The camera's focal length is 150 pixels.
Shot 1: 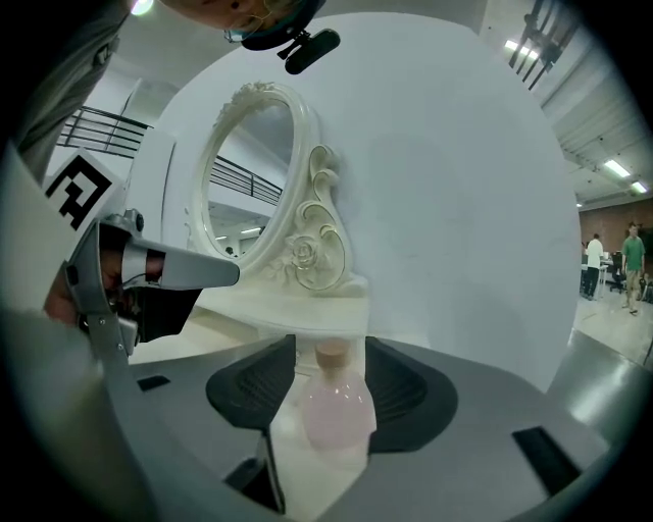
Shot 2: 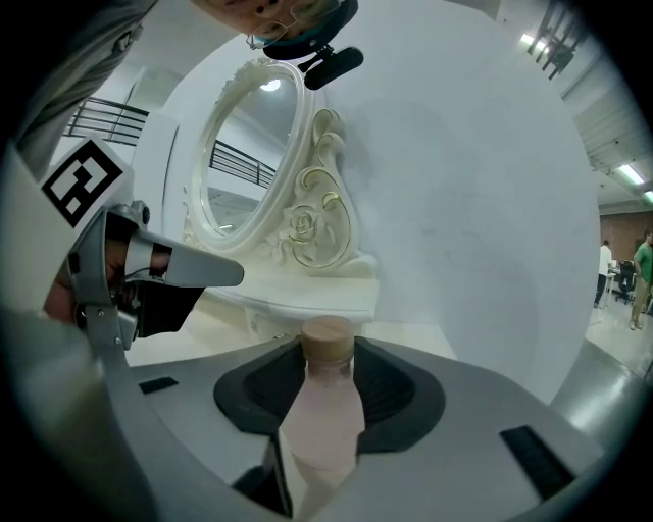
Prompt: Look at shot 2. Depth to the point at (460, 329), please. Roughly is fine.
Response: The camera is 214 mm from the point at (460, 329).

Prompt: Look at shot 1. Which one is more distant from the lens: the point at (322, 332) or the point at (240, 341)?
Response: The point at (240, 341) is the more distant one.

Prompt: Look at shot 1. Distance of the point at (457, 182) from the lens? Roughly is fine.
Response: Estimated at 238 mm.

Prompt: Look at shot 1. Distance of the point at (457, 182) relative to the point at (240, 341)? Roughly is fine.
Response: Roughly 579 mm.

